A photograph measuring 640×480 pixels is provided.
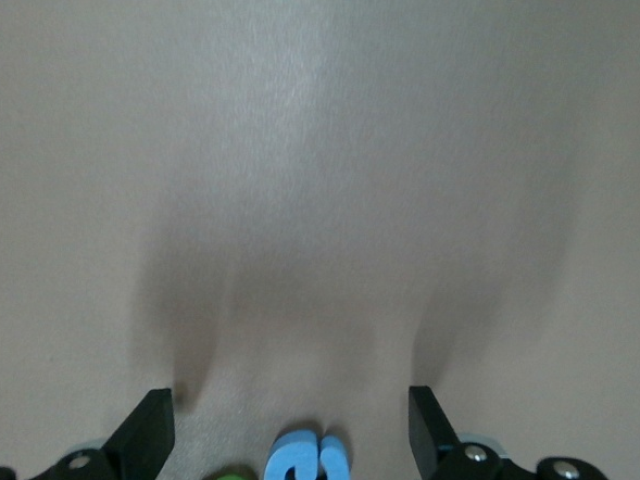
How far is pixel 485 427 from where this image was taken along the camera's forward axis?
0.529ft

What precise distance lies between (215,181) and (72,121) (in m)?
0.057

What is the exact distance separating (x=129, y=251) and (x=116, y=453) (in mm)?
70

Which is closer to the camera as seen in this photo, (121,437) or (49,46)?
(121,437)

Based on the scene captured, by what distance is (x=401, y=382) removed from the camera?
0.524 feet

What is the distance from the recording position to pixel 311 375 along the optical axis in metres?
0.159

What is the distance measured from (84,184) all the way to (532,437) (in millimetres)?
196

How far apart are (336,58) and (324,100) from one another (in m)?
0.016

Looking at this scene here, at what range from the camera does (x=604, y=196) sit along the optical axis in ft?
0.523

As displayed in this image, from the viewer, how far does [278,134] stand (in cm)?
15.5

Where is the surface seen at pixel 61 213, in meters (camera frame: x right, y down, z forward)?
(-0.096, -0.010, 0.154)

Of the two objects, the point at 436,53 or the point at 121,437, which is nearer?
the point at 121,437

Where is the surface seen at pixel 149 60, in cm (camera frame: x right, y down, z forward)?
(-6.3, -6.6, 15.3)

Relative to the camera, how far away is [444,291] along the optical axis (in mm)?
159

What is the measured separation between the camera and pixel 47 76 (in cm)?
15.3

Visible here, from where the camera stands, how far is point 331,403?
0.523ft

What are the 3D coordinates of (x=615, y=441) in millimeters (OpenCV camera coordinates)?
(116, 79, 163)

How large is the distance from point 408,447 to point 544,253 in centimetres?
9.1

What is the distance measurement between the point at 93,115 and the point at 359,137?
9.8 centimetres

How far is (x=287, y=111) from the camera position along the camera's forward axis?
155mm
